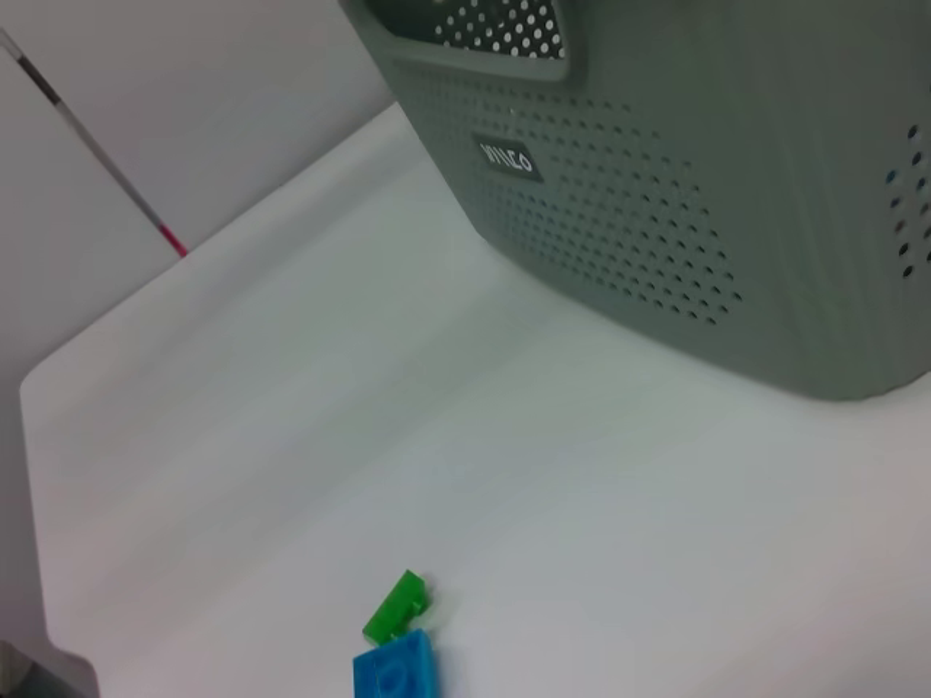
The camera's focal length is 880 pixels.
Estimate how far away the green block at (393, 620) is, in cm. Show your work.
Actual span ≈ 3.2 cm
Opposite edges: (376, 644), (423, 580)
Span in the image = √((423 - 376)² + (644 - 580)²) = 79 px
Depth = focal length · actual span / span in the image = 880 · 3.2 / 79 = 35.6 cm
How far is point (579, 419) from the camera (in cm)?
42.2
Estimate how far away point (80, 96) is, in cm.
74.2
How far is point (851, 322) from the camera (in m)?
0.323
